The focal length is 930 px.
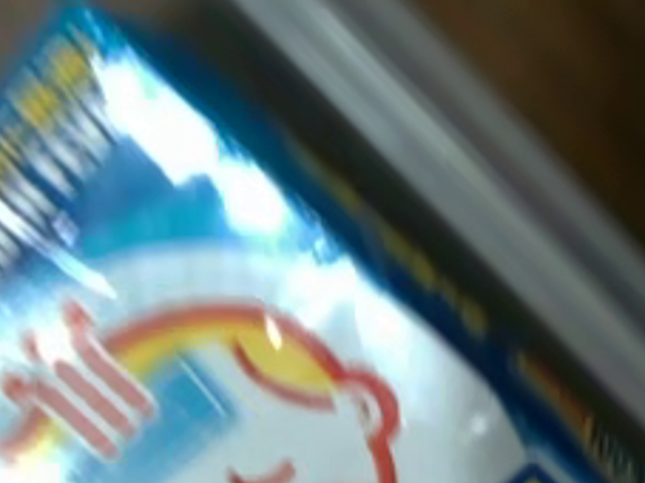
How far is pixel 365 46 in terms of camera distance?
0.163 meters

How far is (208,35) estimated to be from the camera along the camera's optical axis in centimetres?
16.6

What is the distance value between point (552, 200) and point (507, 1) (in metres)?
0.035

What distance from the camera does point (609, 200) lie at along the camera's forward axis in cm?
16.2

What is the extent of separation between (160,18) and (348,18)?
0.032 m

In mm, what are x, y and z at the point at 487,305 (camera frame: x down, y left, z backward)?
(12, -30, -165)

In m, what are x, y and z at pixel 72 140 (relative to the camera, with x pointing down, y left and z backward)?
(-0.012, 0.030, -0.121)

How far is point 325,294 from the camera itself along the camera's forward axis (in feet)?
0.407

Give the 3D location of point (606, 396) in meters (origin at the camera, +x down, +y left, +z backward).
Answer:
(0.029, -0.053, -0.165)

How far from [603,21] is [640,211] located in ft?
0.111

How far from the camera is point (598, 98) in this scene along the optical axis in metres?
0.161

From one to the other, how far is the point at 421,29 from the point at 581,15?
28 millimetres

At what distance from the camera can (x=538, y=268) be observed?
0.164 meters

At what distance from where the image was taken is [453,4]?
0.530 feet

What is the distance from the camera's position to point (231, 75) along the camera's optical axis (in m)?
0.166

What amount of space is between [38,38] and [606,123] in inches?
3.90

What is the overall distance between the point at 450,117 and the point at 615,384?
5.7cm

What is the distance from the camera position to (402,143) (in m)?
0.164
